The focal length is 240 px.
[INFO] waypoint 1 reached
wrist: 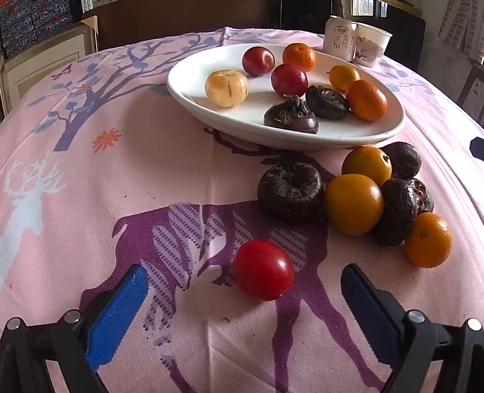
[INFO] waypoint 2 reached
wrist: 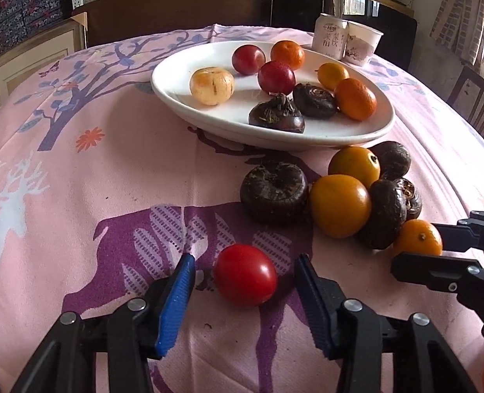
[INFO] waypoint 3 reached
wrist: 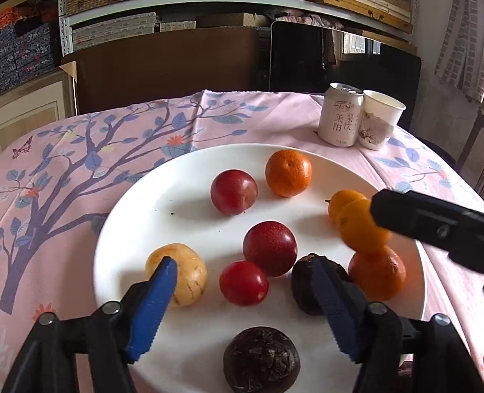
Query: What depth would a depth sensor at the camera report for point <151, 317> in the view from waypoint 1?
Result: roughly 4.2 inches
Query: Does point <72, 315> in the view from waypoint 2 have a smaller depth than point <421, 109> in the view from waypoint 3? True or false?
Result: true
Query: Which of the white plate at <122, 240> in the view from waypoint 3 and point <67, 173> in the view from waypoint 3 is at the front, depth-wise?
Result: the white plate at <122, 240> in the view from waypoint 3
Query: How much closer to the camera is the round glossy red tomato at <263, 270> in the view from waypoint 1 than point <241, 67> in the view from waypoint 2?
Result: 6.1 inches
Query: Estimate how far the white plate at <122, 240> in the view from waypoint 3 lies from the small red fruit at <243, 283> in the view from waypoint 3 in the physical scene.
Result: roughly 3.9 inches
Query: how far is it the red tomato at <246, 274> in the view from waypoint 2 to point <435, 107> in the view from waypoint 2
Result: roughly 16.7 inches
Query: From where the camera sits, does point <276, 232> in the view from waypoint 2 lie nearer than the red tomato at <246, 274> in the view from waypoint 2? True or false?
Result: false
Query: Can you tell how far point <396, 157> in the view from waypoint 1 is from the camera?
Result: roughly 5.9 inches
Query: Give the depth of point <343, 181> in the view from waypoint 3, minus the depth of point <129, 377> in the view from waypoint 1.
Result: 6.1 inches
